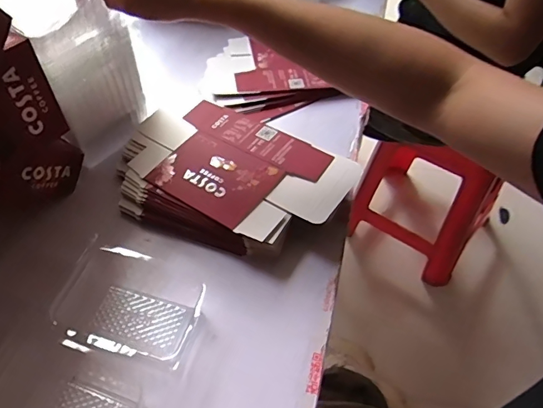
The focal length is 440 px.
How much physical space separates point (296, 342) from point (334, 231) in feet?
0.40

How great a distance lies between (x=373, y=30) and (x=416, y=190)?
1.11m

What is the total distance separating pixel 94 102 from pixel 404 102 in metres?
0.31

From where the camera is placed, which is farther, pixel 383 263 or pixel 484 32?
pixel 383 263

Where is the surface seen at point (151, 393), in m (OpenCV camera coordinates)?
(-0.100, 0.157, 0.347)

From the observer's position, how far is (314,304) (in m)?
0.41

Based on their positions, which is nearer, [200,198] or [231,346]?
[231,346]

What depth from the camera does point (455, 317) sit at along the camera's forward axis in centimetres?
115.8

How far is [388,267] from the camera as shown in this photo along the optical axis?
1266mm

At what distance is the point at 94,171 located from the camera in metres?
0.49

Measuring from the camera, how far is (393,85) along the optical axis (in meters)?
0.37

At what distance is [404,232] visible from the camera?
3.935 ft

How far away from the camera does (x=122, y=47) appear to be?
1.506 feet

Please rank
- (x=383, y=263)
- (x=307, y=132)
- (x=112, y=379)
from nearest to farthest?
(x=112, y=379), (x=307, y=132), (x=383, y=263)

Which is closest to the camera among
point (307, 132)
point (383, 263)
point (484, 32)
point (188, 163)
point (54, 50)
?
point (54, 50)

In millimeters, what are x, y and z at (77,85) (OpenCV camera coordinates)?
(-198, -120, 440)

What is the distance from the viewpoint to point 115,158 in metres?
0.49

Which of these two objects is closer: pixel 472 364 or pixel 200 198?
pixel 200 198

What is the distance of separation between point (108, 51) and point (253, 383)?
13.88 inches

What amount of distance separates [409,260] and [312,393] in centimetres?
98.8

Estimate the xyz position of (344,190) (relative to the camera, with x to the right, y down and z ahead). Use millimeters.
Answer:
(70, -13, 444)

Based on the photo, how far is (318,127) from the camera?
0.57 meters

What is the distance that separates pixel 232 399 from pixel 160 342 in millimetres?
77
